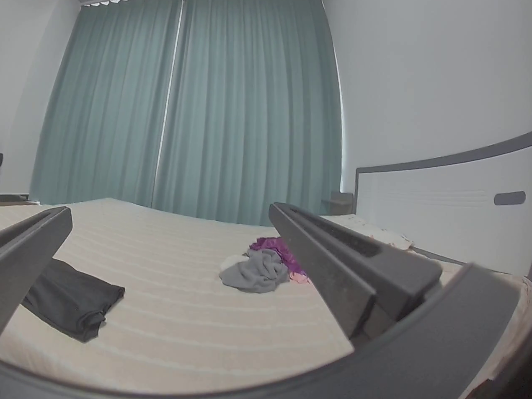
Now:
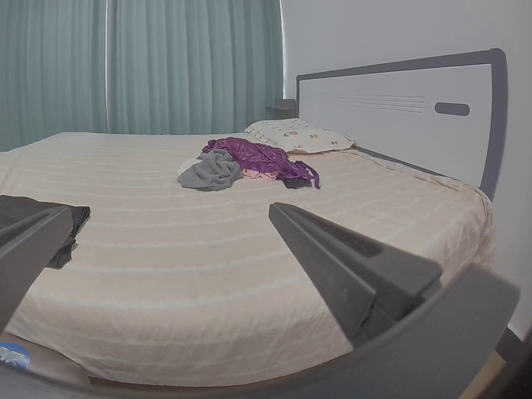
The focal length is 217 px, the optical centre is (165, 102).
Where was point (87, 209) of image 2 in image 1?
[122, 290]
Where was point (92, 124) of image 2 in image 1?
[138, 194]
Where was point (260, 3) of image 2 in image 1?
[319, 91]
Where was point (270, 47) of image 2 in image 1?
[329, 137]
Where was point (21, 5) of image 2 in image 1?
[92, 70]
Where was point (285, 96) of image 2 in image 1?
[343, 189]
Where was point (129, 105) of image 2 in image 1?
[178, 183]
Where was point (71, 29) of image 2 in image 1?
[133, 100]
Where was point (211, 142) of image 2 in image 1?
[261, 240]
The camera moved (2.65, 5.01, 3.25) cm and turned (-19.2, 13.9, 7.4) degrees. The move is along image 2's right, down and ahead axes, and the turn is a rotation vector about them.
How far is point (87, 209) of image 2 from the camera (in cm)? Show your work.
Same point in image 1: (122, 290)
Lens distortion: too large to triangulate
Depth ~ 53.8 cm
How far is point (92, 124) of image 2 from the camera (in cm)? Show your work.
Same point in image 1: (138, 194)
Lens distortion: small
Corrected for the turn = (138, 194) rotated by (19.2, -13.9, -7.4) degrees = (94, 125)
Parallax in x = 94 - 92 = 2 px, too small to triangulate
Depth ~ 204.4 cm
